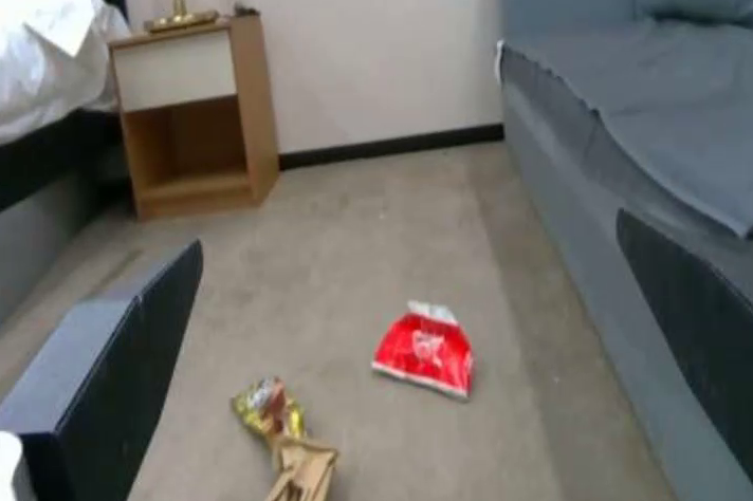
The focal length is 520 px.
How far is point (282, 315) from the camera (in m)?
1.052
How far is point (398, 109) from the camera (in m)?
1.869
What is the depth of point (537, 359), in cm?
81.6
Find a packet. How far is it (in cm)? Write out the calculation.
Position in the image: (426, 351)
Endpoints: (386, 331), (473, 360)
Size in pixels = √((473 − 386)² + (360 − 331)²) = 92 px
Physical size ≈ 15.0 cm
Depth = focal length × physical size ÷ size in pixels = 520 × 15.0 ÷ 92 = 84.8 cm
